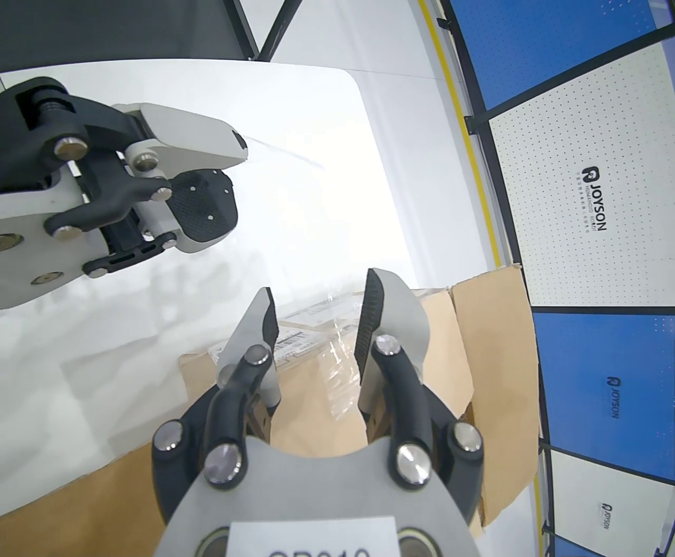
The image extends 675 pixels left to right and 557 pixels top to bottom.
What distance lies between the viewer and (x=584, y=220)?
157.5cm

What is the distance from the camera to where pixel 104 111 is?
0.242ft

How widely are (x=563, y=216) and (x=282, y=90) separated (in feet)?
6.870

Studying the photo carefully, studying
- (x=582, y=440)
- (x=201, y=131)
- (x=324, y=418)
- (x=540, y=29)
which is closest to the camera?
(x=201, y=131)

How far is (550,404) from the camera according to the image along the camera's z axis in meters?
2.148

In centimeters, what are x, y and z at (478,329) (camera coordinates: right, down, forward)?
(15.8, 6.2, 27.7)

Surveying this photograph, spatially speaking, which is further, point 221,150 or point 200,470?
point 221,150

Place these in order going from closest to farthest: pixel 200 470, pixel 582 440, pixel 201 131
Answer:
pixel 200 470 < pixel 201 131 < pixel 582 440

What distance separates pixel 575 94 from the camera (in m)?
1.367

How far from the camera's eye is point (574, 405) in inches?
78.24

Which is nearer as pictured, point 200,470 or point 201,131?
point 200,470

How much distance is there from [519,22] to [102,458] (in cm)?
248.7

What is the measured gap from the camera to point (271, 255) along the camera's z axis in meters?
0.334

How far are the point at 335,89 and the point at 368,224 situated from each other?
0.230m

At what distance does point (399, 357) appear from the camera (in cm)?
8.1

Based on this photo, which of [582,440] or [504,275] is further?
[582,440]

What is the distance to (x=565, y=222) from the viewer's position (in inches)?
65.41

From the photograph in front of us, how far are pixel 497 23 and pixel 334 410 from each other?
2386 mm

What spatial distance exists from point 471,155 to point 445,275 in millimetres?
1001

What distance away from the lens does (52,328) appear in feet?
0.701

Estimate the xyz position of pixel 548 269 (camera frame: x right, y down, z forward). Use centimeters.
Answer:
(160.7, -2.6, 184.5)

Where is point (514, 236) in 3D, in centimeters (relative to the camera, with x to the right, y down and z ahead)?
(141.6, -28.5, 194.8)

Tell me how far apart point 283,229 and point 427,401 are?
0.995 feet
